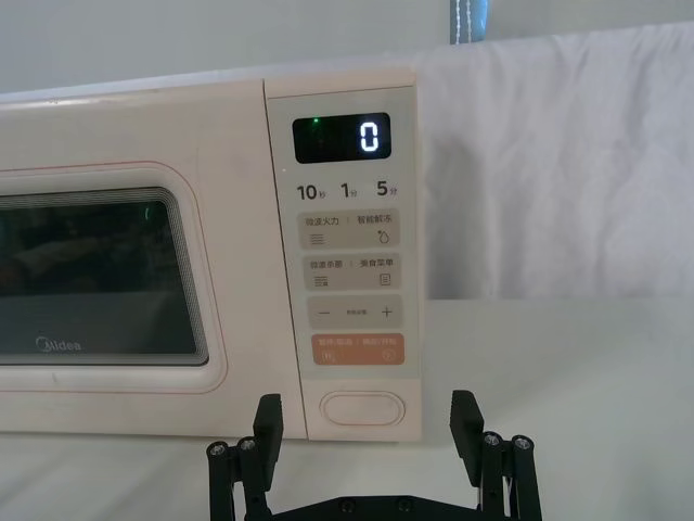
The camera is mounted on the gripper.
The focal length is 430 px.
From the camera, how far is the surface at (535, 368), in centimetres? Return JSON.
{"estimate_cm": 38.8}
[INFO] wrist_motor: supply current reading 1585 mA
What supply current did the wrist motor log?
1585 mA
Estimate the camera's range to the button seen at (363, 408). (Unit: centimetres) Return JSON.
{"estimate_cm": 28.8}
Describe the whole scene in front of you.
A cream or pale pink microwave sits on a white surface, with its dark door window on the left and a control panel with Chinese labels on the right. Behind it hangs a wrinkled white cloth against a grey background, with a bit of something blue at the top. Two black gripper fingers reach in from the bottom edge.
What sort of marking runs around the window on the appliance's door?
A thin reddish outline with rounded corners.
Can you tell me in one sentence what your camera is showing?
A pale Midea microwave with a control panel stands on a white surface, with my black gripper jaws at the bottom of the view.
